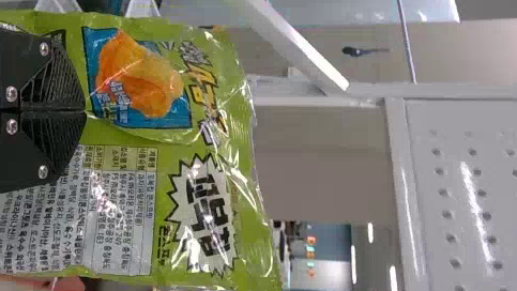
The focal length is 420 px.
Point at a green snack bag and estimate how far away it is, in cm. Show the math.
Pixel: (155, 205)
Edge pixels: (95, 276), (110, 16)
Apparent size = sqrt((110 - 95)^2 + (276 - 16)^2) = 260 px
Real size ≈ 10.6 cm
Depth = focal length * real size / apparent size = 420 * 10.6 / 260 = 17.1 cm
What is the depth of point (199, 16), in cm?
217.3
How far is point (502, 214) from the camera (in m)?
0.279
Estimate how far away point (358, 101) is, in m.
0.354
